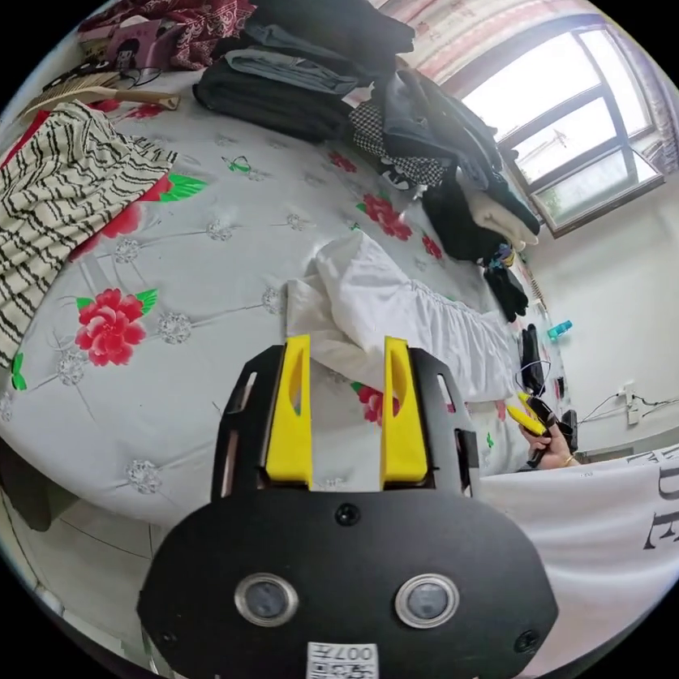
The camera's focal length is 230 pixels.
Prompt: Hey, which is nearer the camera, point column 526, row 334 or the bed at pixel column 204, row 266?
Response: The bed at pixel column 204, row 266

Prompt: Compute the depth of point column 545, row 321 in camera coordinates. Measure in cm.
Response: 143.6 cm

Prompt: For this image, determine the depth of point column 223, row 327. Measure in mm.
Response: 212 mm

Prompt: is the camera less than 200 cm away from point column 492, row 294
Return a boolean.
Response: True

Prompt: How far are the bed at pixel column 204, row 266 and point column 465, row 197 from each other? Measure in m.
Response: 0.706 m

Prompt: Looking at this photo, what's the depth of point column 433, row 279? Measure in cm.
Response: 46.9 cm

